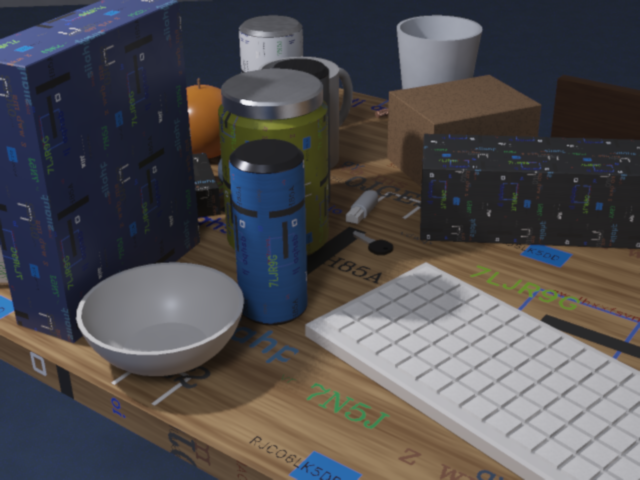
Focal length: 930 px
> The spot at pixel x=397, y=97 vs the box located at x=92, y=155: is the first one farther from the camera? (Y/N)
Y.
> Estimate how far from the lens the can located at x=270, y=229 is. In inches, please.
I'd say 26.0 inches.
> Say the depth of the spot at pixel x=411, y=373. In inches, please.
Estimated at 24.6 inches.
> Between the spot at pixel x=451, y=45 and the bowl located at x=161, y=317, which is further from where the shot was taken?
The farther one is the spot at pixel x=451, y=45.
